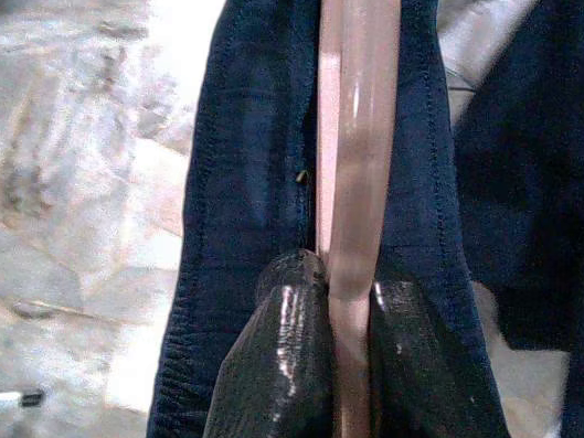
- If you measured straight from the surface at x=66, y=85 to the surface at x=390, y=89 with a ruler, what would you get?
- ~1418 mm
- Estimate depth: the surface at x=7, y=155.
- ~1088 mm
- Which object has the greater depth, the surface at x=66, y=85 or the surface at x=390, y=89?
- The surface at x=66, y=85
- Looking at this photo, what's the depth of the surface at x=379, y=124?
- ~67 mm
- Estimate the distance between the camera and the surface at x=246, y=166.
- ~123 mm
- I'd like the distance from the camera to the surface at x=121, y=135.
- ~1159 mm
